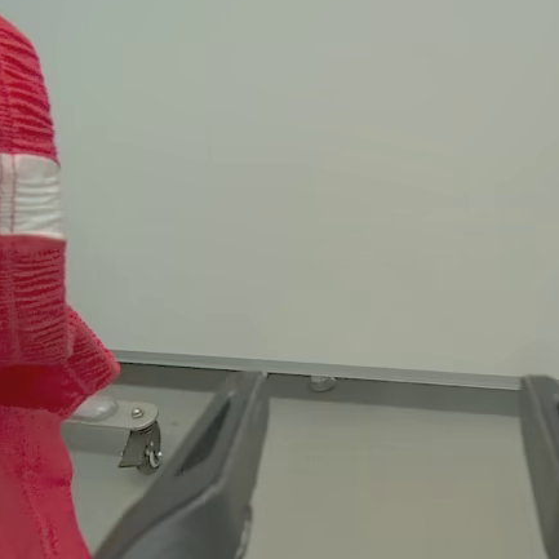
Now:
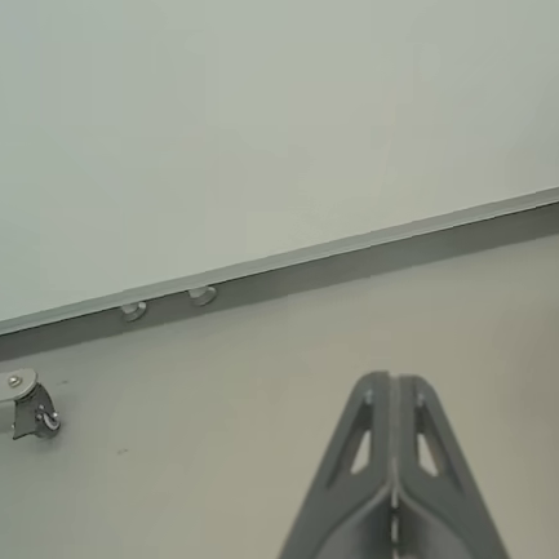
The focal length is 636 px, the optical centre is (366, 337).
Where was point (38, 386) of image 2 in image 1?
[154, 423]
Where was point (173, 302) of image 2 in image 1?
[291, 381]
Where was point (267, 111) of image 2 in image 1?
[446, 246]
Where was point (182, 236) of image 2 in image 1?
[326, 328]
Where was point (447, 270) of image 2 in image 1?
out of view
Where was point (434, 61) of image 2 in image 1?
out of view
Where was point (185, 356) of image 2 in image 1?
[288, 437]
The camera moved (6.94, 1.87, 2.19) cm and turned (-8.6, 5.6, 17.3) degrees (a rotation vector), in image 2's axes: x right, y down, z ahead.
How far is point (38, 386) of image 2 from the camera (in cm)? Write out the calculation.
Match in image 1: (154, 423)
Lens distortion: small
Without the rotation = (154, 423) rotated by (8.6, -5.6, -17.3) degrees = (109, 399)
Disparity in x = 109 - 38 = 71 px
Pixels from centre = 109 - 366 = -257 px
Depth = (focal length * move right - pixels from centre * move ahead) / disparity = (636 * 6.94 - (-257) * 2.19) / 71 = (4413.84 - (-562.83)) / 71 = 4976.67 / 71 = 70.1 cm
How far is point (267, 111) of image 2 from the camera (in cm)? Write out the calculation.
Match in image 1: (446, 246)
Lens distortion: small
Without the rotation = (446, 246) rotated by (8.6, -5.6, -17.3) degrees = (340, 137)
Disparity in x = 340 - 267 = 73 px
Pixels from centre = 340 - 366 = -26 px
Depth = (focal length * move right - pixels from centre * move ahead) / disparity = (636 * 6.94 - (-26) * 2.19) / 73 = (4413.84 - (-56.94)) / 73 = 4470.78 / 73 = 61.2 cm
